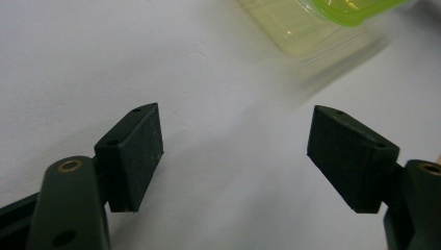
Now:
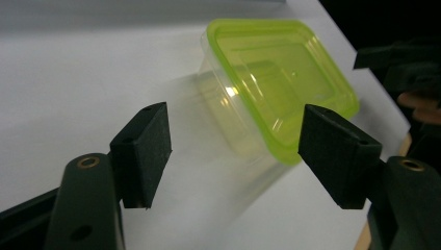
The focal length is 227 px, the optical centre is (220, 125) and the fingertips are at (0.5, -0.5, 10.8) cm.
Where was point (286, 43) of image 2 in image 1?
out of view
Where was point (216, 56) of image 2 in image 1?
out of view
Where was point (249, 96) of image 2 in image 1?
out of view
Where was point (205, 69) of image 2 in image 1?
out of view
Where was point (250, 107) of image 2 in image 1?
out of view
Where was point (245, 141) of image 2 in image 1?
[302, 40]
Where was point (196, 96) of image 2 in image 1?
[238, 7]
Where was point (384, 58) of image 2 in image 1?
out of view
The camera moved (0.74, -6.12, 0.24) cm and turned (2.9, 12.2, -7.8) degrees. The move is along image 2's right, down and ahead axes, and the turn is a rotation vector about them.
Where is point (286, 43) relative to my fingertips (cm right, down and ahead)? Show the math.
In image 1: out of view, so can't triangulate
Depth by eye: about 22.6 cm
Right of the camera = (x - centre x) * depth / focal length = (286 - 220) * 22.6 / 227 = 6.6 cm
Down from the camera = (y - centre y) * depth / focal length = (43 - 125) * 22.6 / 227 = -8.2 cm
Offset = (right, down, depth) - fingertips = (6.6, -8.2, 22.6) - (0.5, -0.5, 10.8) = (6.1, -7.7, 11.8) cm
Is that point where the fingertips would close? no
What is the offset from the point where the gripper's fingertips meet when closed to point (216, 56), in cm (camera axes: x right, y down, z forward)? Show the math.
In image 1: out of view, so can't triangulate
Depth by eye: about 15.3 cm
Right of the camera = (x - centre x) * depth / focal length = (216 - 220) * 15.3 / 227 = -0.3 cm
Down from the camera = (y - centre y) * depth / focal length = (56 - 125) * 15.3 / 227 = -4.7 cm
Offset = (right, down, depth) - fingertips = (-0.3, -4.7, 15.3) - (0.5, -0.5, 10.8) = (-0.8, -4.2, 4.5) cm
Is that point where the fingertips would close? no
